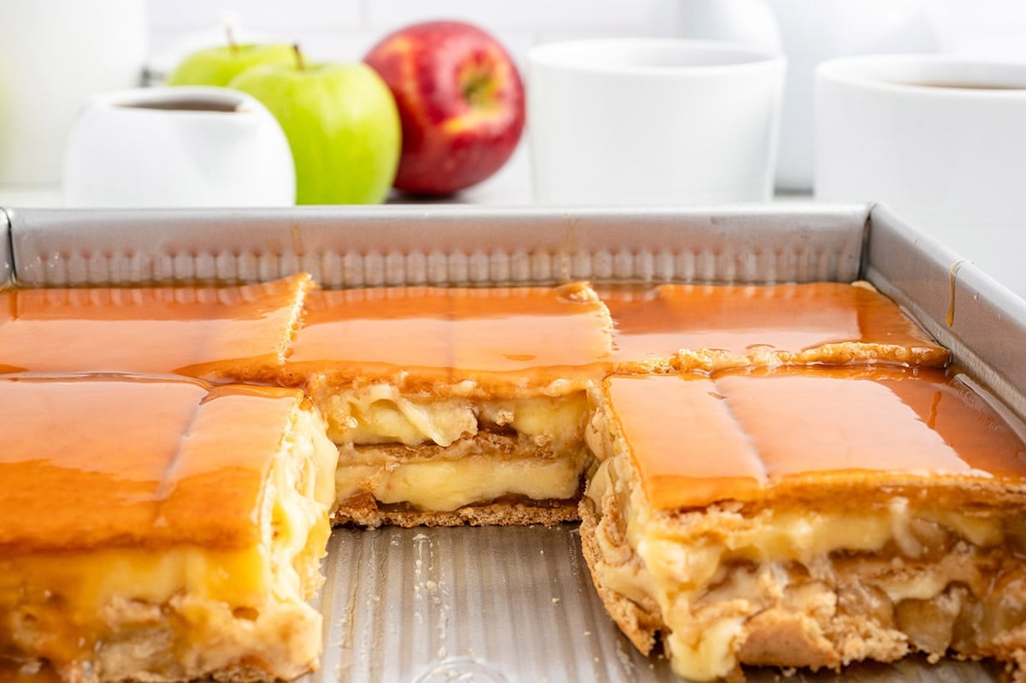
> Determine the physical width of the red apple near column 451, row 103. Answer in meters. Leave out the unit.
0.068
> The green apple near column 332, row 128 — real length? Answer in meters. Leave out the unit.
0.064
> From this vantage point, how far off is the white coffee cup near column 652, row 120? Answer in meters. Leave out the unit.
0.581
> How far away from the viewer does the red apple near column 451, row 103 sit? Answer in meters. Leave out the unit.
0.669
